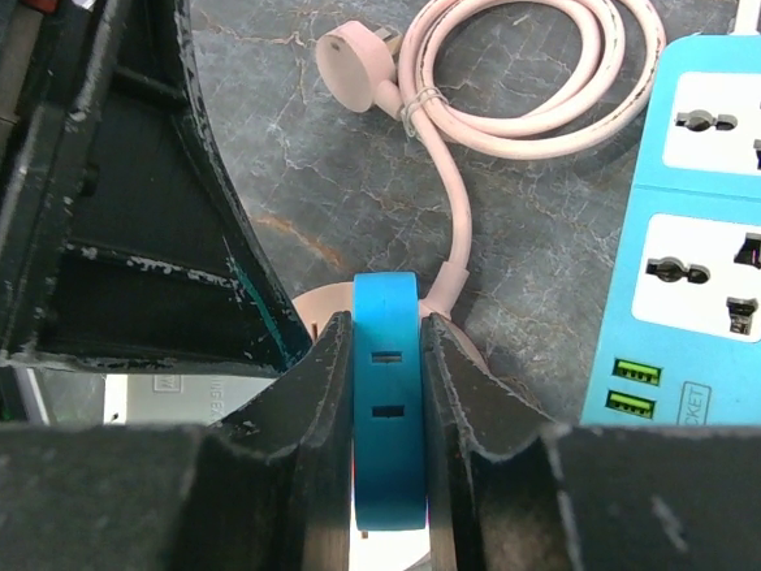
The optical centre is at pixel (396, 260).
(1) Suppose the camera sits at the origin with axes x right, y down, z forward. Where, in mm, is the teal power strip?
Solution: (92, -8, 163)
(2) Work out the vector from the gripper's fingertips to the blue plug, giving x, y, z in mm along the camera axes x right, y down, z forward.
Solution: (-1, 15, -25)
